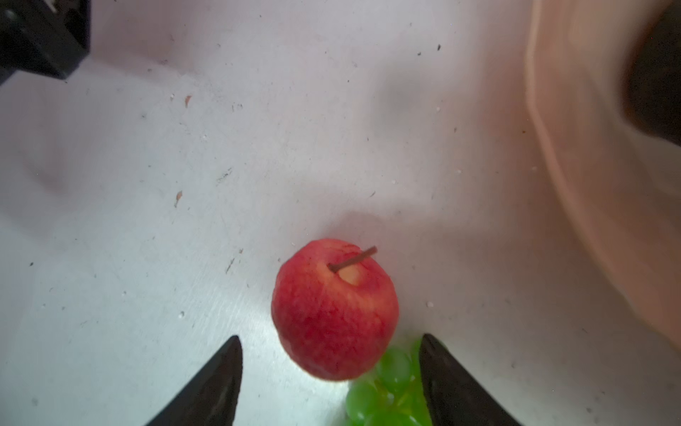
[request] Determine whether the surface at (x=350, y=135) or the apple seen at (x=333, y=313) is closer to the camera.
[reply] The apple seen at (x=333, y=313) is nearer.
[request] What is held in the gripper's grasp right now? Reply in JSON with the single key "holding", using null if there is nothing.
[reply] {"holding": null}
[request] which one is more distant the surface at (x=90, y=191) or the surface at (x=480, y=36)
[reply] My answer is the surface at (x=90, y=191).
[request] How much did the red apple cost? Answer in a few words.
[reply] Can't tell from the photo.
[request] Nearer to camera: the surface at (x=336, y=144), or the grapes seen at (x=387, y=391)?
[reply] That would be the grapes seen at (x=387, y=391).
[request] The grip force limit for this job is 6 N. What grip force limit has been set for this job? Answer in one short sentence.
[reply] The grip force limit is 6 N.
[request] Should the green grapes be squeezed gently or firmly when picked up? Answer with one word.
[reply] Gently
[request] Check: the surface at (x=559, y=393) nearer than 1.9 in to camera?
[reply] no
